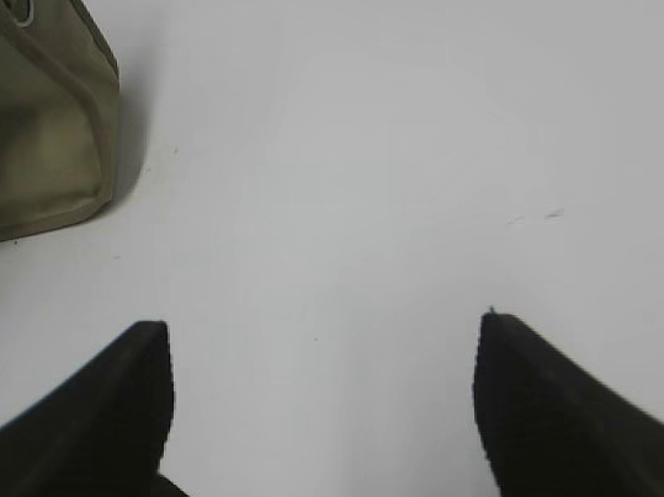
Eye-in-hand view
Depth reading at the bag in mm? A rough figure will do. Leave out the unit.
418
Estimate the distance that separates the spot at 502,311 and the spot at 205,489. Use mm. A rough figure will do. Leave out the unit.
202
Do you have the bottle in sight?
Nope
